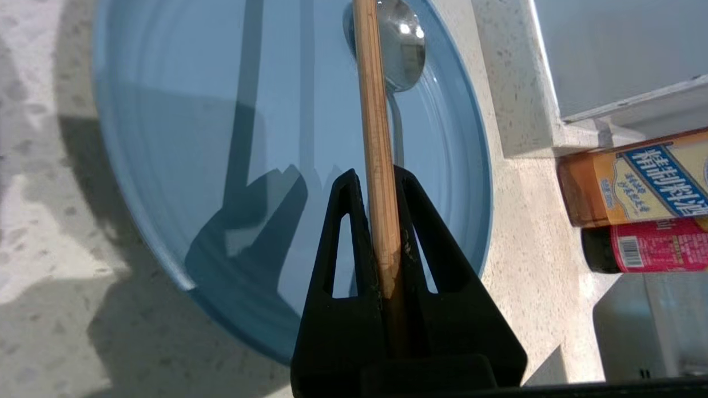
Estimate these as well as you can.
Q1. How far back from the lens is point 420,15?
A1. 8.5 inches

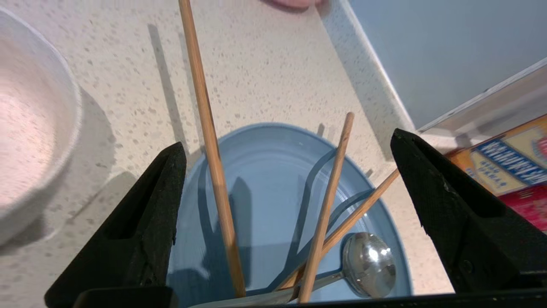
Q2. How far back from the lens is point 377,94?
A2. 14.0 inches

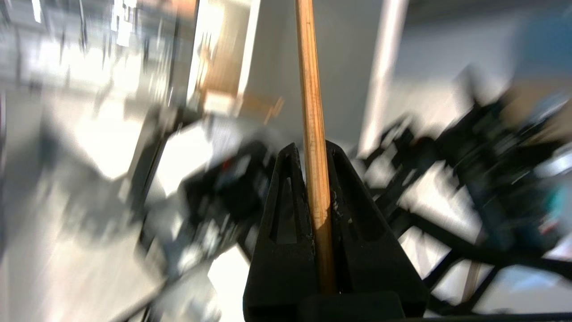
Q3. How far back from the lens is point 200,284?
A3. 19.0 inches

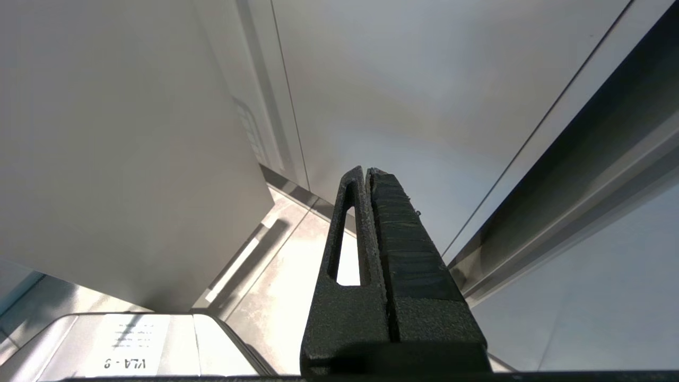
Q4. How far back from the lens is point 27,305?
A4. 31.0 inches

